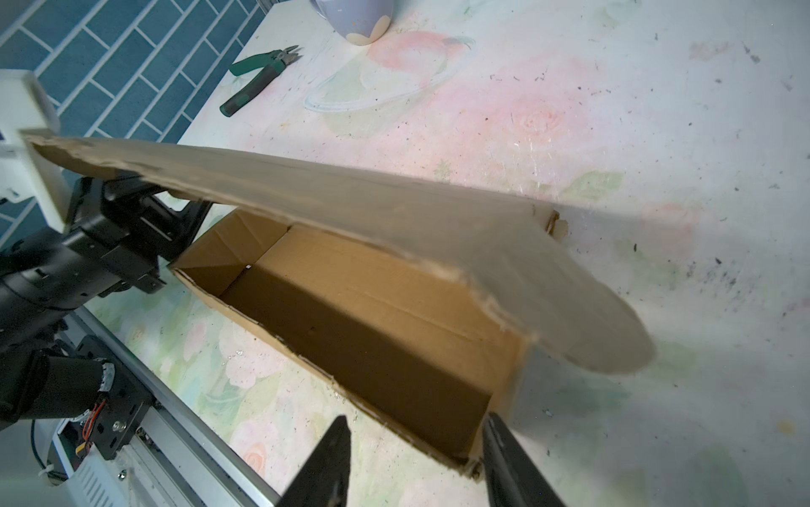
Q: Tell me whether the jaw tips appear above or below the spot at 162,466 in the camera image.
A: Above
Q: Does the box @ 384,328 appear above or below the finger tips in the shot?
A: Above
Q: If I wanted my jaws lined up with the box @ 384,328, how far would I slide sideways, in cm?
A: Left by 2.2 cm
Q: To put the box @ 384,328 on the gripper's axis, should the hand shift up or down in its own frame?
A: Down
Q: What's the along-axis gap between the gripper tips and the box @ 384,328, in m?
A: 0.142 m
